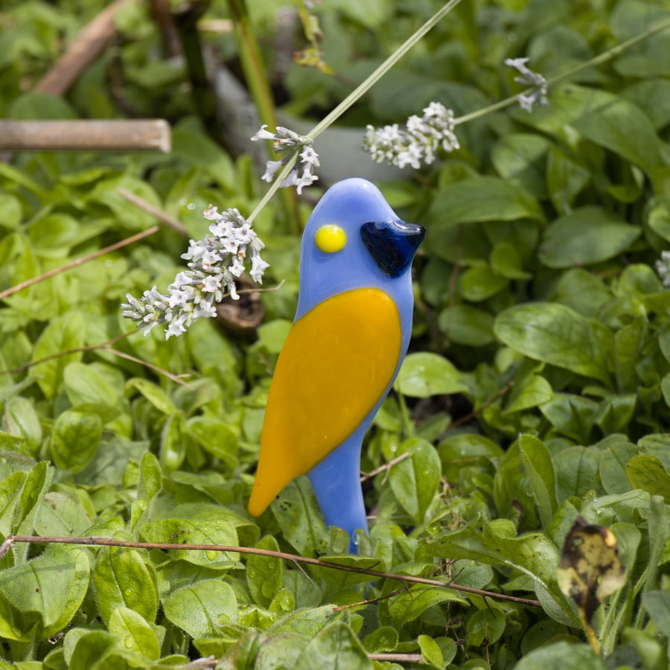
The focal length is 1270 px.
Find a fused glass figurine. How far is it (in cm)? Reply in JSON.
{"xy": [338, 351], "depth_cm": 39.7}
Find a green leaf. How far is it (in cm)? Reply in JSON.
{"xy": [511, 556], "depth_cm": 39.9}
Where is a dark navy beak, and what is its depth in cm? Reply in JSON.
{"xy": [392, 243], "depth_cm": 38.9}
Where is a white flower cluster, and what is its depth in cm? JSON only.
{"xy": [202, 275], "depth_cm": 37.0}
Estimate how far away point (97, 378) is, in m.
0.506
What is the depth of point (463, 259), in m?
0.585
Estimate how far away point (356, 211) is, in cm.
39.2
